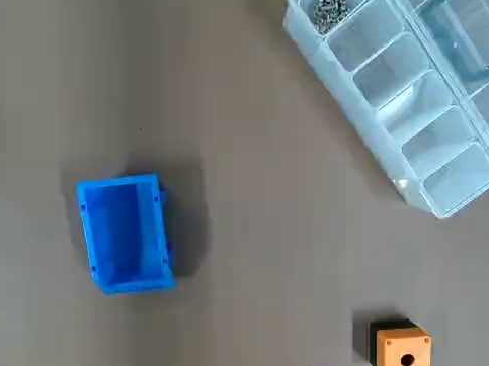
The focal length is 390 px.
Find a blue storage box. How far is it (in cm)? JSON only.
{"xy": [120, 208], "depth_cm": 61.8}
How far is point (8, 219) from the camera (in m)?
0.627
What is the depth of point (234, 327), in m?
0.656
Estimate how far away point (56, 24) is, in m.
0.573
